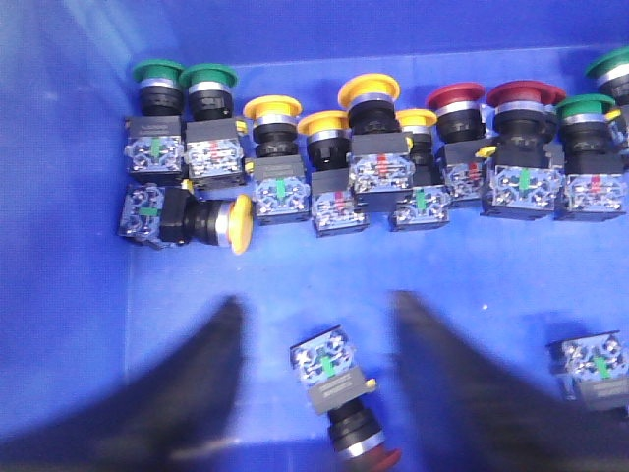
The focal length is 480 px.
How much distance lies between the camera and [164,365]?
0.279 ft

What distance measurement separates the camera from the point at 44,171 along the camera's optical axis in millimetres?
225

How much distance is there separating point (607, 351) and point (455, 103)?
0.559 feet

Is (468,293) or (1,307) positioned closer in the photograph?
(1,307)

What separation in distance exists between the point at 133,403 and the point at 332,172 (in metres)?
0.24

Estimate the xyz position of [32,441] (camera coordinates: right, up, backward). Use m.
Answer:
(-0.035, -0.028, -0.061)

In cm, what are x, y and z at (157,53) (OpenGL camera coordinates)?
(-10.5, 10.7, -32.4)

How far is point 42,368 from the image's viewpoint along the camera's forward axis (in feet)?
0.70

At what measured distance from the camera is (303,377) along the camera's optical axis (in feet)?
0.89

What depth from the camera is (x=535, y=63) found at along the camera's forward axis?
35.1cm

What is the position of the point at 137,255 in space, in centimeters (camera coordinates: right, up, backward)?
(-11.6, -2.7, -31.4)

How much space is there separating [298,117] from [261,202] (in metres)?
0.08

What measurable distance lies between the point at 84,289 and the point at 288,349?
0.403 ft

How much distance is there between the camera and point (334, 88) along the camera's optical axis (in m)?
0.35

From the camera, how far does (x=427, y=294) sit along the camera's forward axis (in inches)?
12.33

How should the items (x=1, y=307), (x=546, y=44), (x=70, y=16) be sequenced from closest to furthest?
1. (x=1, y=307)
2. (x=70, y=16)
3. (x=546, y=44)

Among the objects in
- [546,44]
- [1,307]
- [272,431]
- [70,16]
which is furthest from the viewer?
[546,44]

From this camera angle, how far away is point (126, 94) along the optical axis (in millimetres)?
318

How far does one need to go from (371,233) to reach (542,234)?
113 millimetres

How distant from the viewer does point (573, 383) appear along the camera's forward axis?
10.71 inches

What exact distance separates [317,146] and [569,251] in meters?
0.18

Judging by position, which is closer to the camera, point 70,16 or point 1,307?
point 1,307
